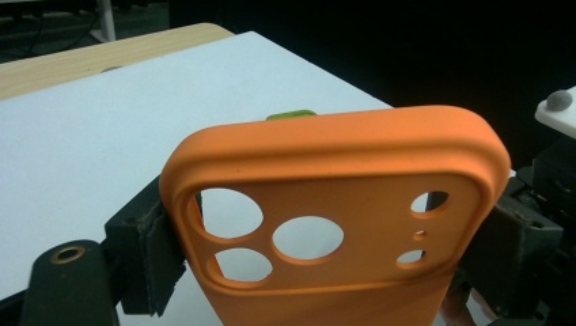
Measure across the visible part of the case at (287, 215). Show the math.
Real size ≈ 7.4 cm
Opposite edges: (169, 215), (487, 215)
Size in pixels = 487 − 169 = 318 px
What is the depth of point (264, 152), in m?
0.061
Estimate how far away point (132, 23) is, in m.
1.830
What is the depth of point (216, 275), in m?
0.085
